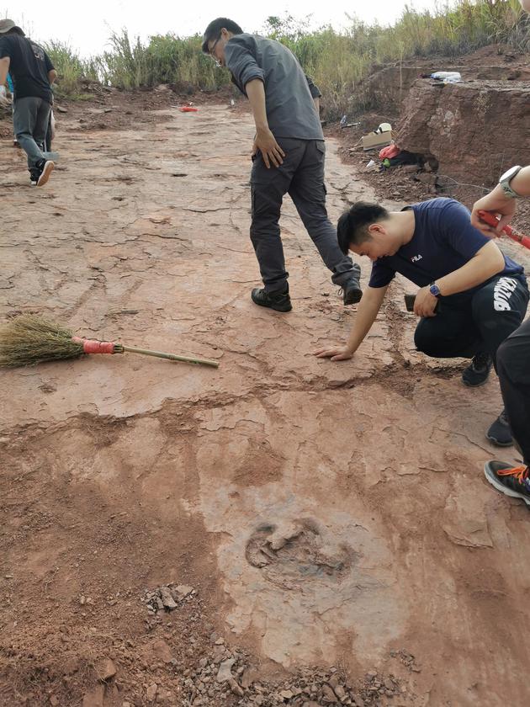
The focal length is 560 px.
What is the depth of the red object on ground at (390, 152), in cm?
558.8
